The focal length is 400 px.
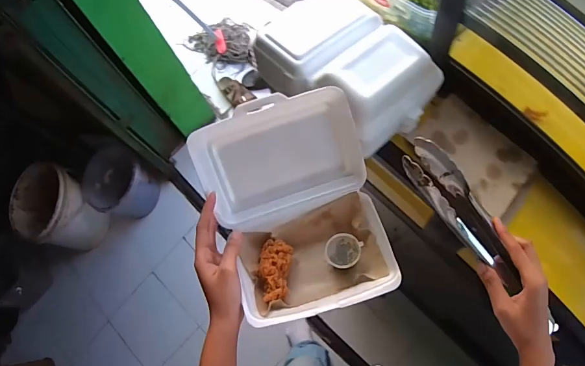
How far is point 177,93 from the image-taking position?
133.5 cm

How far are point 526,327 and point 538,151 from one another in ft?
1.003

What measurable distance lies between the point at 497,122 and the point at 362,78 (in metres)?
0.240

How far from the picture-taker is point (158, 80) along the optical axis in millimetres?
1209

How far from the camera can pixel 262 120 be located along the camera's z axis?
1.522ft

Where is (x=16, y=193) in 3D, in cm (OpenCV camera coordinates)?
(-110.0, 0.7, 131.6)

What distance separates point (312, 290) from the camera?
1.598ft

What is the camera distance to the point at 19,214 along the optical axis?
1300 millimetres

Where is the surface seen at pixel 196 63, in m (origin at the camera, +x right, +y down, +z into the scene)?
(-0.455, -0.568, 1.797)

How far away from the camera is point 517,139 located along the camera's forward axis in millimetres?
559

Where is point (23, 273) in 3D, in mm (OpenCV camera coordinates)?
(-1126, 336, 1360)

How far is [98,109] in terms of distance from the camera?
42.43 inches

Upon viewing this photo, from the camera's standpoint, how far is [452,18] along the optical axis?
19.22 inches

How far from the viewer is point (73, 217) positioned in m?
1.313
